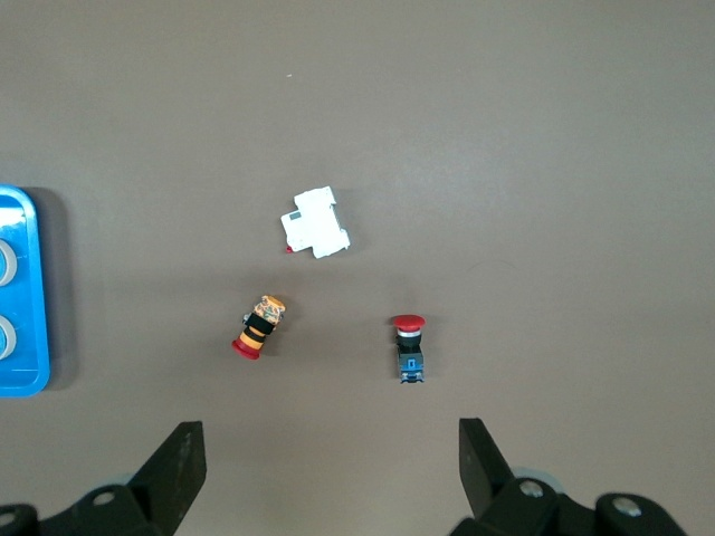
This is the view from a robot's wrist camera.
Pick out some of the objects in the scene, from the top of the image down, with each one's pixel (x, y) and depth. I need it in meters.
- white toy: [315, 225], 0.503 m
- white ring: [10, 258], 0.535 m
- white ring: [10, 335], 0.549 m
- blue plastic tray: [25, 366], 0.563 m

